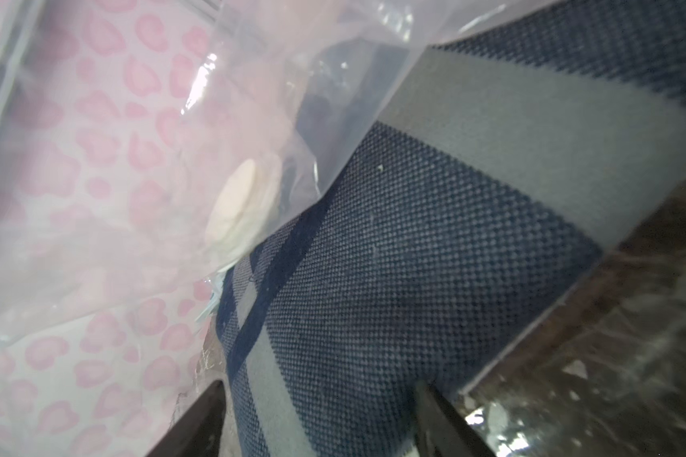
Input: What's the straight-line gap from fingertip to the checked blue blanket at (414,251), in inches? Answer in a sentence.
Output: The Euclidean distance from the gripper fingertips to the checked blue blanket at (414,251) is 2.3 in.
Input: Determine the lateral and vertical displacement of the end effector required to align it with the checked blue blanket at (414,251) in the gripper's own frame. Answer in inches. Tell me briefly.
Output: Go 1.3 in to the right and 1.7 in up.
